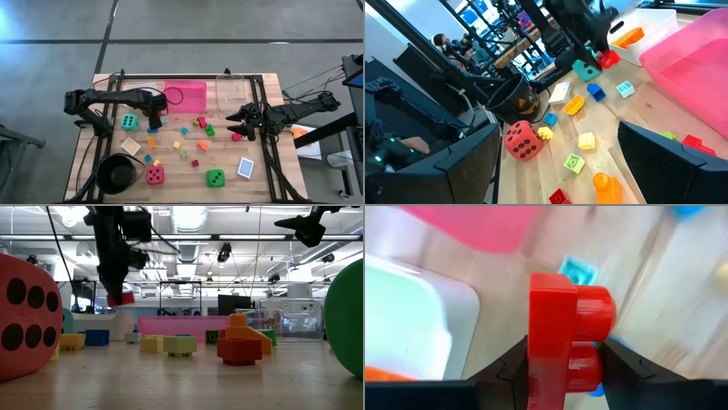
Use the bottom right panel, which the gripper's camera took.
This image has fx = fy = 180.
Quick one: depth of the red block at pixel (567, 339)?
8 cm.
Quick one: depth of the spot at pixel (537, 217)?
18 cm.
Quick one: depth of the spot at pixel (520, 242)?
19 cm.
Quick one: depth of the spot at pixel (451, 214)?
19 cm.
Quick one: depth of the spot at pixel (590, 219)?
18 cm.
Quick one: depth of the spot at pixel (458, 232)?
19 cm.
